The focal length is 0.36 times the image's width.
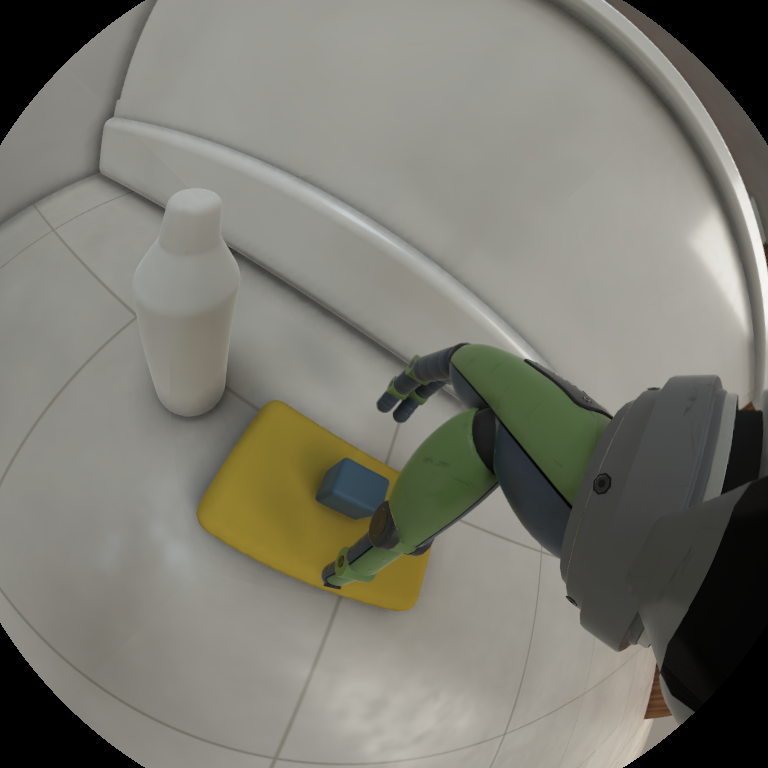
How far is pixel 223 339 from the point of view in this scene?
0.15m

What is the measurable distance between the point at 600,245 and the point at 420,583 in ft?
1.26

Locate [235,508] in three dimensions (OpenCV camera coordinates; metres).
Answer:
(-0.103, 0.086, 0.156)

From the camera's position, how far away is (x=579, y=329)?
10.95 inches

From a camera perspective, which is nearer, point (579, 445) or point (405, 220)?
point (579, 445)

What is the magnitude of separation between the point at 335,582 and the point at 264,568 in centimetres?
9.2

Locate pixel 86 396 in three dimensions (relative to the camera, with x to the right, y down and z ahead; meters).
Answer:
(-0.269, 0.011, 0.140)

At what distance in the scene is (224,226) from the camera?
11.38 inches

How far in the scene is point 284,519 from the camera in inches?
6.73

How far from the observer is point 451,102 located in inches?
6.09

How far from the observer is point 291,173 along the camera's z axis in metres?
0.24

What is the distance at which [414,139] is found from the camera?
194 mm

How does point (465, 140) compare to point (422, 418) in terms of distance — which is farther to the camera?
point (422, 418)

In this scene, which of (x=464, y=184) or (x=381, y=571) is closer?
(x=381, y=571)

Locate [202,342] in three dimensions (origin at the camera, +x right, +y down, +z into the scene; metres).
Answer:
(-0.107, -0.024, 0.135)

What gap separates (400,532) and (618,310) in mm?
352

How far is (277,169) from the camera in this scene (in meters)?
0.24

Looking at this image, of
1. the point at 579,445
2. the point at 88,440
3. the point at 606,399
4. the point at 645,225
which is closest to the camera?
the point at 579,445

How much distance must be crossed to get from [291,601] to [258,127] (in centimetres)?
49.5

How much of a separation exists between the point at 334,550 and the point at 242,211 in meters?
0.39

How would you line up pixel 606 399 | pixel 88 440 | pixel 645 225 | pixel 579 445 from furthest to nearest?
pixel 606 399 > pixel 645 225 > pixel 88 440 > pixel 579 445

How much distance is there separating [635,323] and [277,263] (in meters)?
0.48

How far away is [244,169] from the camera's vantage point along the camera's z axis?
0.23 m
